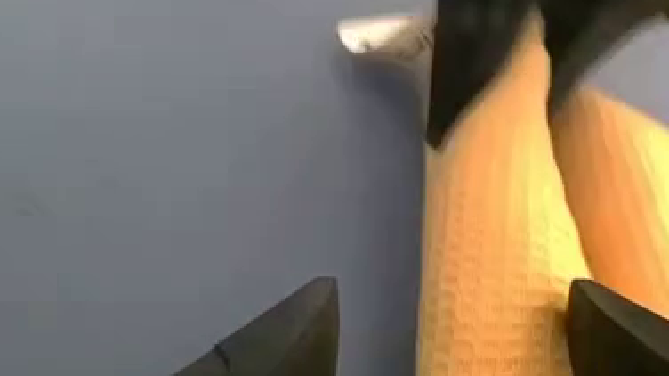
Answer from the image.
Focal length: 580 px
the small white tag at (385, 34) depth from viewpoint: 197 millimeters.
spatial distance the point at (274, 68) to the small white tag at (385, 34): 44 millimeters.
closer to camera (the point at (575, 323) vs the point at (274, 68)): The point at (575, 323).
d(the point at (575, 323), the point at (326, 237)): 64 millimeters.
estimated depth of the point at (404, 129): 177 millimeters.
